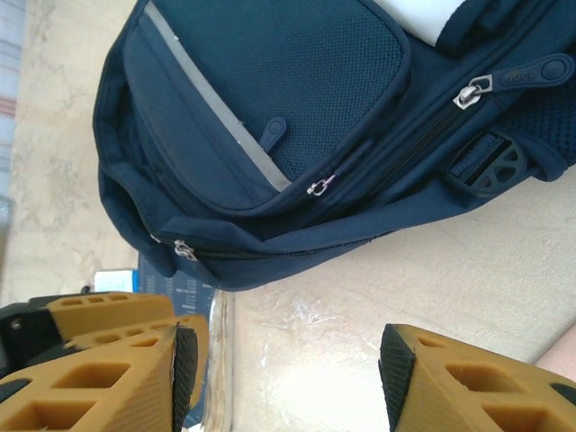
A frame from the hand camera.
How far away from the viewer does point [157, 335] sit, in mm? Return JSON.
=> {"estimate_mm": 84}
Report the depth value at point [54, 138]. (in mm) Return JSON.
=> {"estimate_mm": 532}
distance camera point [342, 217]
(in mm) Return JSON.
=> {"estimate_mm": 209}
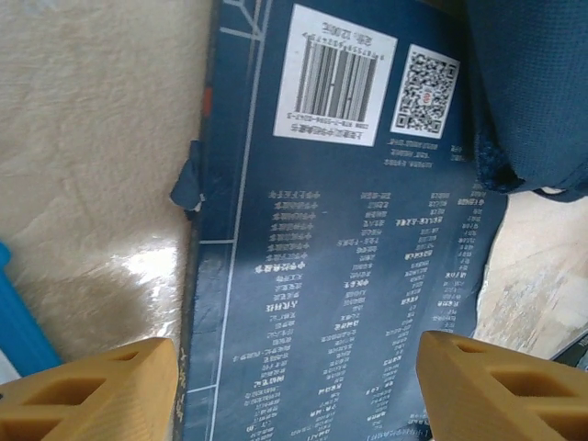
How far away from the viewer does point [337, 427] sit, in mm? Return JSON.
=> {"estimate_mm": 152}
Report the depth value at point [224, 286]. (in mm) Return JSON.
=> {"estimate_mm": 99}
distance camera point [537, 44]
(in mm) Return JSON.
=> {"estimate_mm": 83}
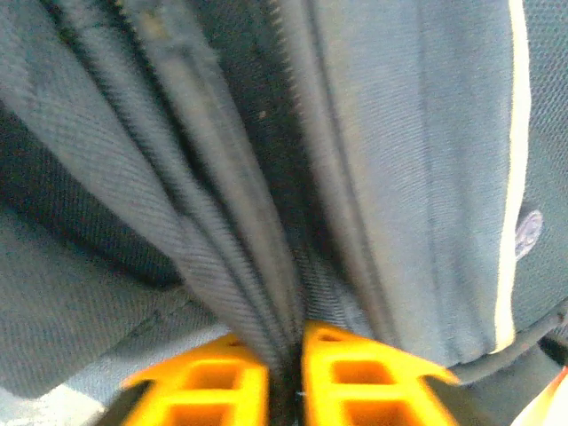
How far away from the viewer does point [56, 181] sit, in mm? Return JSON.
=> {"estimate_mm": 77}
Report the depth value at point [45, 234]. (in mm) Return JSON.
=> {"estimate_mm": 82}
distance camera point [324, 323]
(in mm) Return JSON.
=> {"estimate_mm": 87}
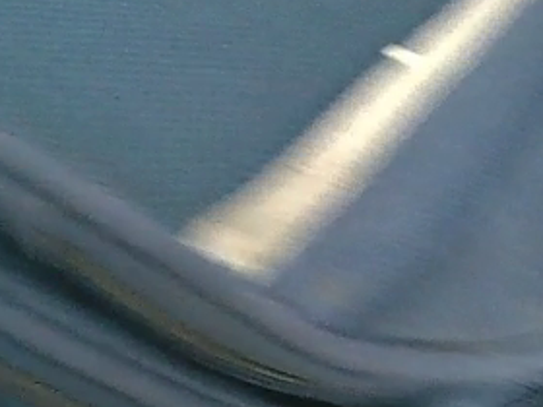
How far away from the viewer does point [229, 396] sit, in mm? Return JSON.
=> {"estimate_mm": 105}
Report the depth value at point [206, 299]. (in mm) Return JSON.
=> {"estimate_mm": 99}
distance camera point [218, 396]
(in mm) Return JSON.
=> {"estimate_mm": 105}
